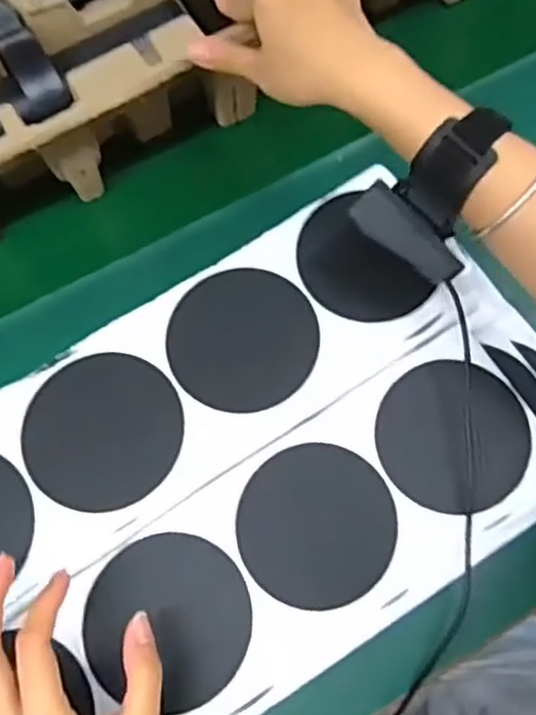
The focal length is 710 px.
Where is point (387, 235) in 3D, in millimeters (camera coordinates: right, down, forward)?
(69, -70, 398)

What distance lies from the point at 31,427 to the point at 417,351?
242 millimetres

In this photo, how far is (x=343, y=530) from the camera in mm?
430

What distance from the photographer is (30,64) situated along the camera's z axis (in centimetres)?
47.0

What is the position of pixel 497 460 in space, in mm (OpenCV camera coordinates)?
(142, 63, 433)

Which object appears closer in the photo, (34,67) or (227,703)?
(227,703)

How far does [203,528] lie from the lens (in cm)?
43.0

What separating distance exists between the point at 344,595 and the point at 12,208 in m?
0.383

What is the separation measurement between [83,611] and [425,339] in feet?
0.854

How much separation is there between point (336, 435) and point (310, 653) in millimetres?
131

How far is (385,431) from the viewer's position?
1.456 ft

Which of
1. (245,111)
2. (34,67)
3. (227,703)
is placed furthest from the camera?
(245,111)

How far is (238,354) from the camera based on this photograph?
0.447m

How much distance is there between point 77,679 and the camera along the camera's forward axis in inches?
16.00

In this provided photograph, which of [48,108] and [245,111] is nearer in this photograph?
[48,108]

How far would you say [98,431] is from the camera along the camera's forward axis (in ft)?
1.416

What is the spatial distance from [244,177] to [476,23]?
0.276 meters

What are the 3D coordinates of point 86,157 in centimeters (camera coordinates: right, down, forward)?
(-12.9, -14.3, 50.6)

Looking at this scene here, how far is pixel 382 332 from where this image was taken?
45.4 cm

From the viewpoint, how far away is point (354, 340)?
1.493 ft

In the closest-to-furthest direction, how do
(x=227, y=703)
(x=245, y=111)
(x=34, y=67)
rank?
(x=227, y=703)
(x=34, y=67)
(x=245, y=111)

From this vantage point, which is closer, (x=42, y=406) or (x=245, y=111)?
(x=42, y=406)

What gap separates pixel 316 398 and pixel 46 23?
1.034ft
